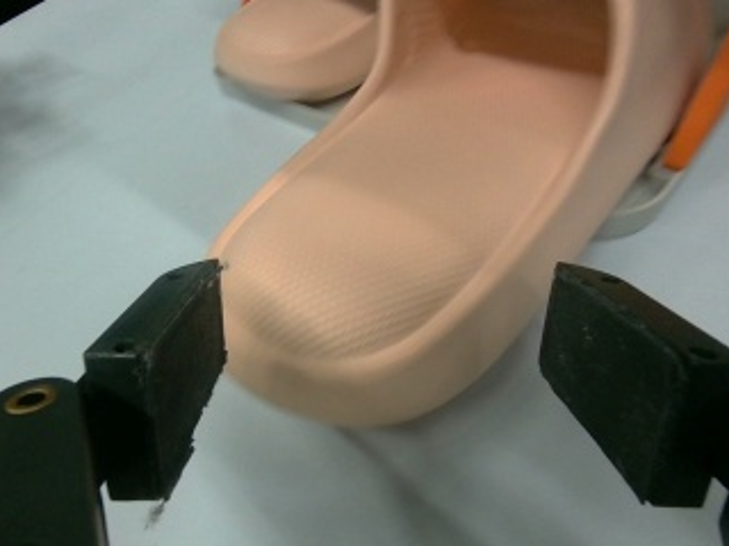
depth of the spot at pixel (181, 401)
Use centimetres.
Maybe 7.7 centimetres.

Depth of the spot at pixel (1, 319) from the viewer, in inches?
8.0 inches.

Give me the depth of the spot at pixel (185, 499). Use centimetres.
14.5 centimetres or so.

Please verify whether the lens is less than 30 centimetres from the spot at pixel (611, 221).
yes

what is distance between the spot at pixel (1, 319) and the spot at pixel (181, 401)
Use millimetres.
About 181 millimetres apart.

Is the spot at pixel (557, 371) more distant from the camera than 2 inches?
yes

